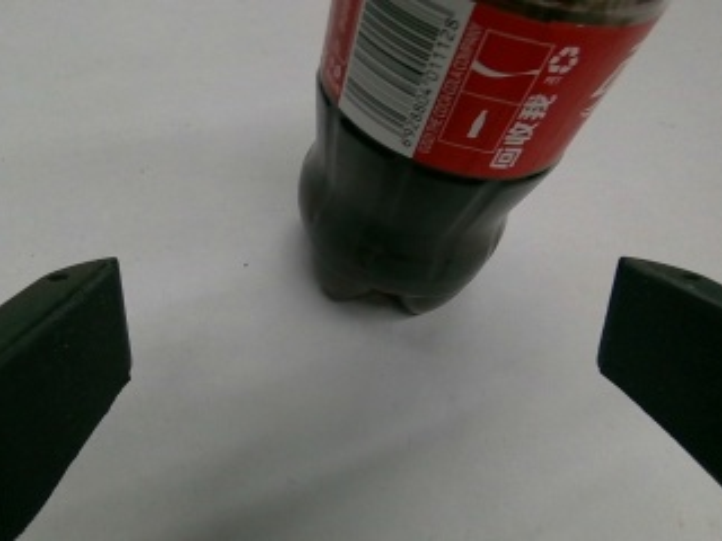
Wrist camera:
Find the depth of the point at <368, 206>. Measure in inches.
4.6 in.

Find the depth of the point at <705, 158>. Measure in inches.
9.7 in.

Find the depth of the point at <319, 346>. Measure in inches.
5.6 in.

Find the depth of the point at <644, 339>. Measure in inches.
3.4 in.

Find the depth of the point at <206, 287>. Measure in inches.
5.7 in.

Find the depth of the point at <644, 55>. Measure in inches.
11.7 in.

